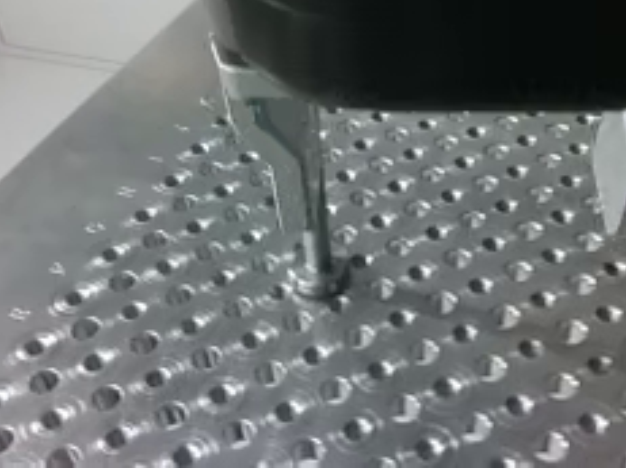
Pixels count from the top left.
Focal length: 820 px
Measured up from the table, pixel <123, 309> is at 0.00 metres.
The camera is 0.20 metres above the table.
